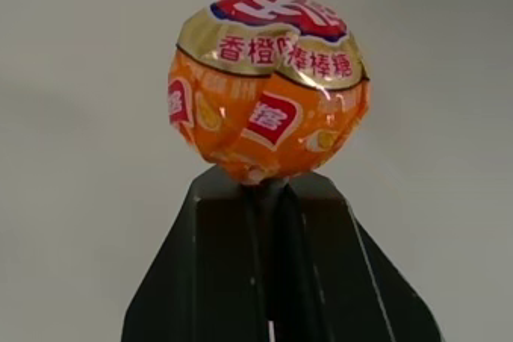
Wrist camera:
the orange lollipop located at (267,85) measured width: 27 mm
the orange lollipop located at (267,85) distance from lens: 77 mm
